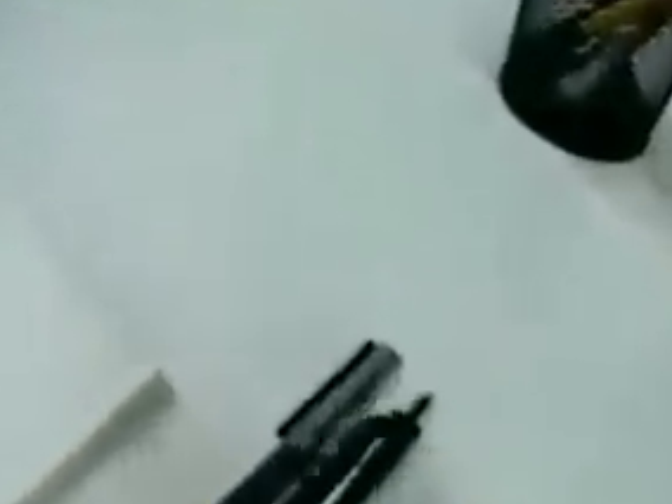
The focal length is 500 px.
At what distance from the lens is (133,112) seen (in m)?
0.216

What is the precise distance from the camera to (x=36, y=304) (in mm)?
144

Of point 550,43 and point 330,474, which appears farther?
point 550,43

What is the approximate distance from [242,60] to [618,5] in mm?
173

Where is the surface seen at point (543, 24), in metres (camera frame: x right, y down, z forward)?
(0.085, -0.096, 0.180)

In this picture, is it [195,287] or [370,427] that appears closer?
[370,427]

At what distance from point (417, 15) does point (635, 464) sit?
0.244m

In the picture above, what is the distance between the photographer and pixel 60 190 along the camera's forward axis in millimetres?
190

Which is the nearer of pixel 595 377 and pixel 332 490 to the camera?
pixel 332 490

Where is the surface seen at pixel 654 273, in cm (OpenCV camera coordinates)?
(12.4, 0.5, 16.7)

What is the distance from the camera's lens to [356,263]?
169 mm

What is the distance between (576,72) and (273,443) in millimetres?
180

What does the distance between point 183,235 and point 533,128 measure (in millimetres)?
153

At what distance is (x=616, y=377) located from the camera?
0.475 feet

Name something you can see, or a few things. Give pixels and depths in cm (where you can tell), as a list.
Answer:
- dark pens (320, 457): 12.6 cm
- mesh pen cup (611, 27)
- white desk (173, 145): 20.2 cm

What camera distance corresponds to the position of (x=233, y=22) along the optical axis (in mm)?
256

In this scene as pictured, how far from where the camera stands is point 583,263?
0.554ft

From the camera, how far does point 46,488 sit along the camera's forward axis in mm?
115
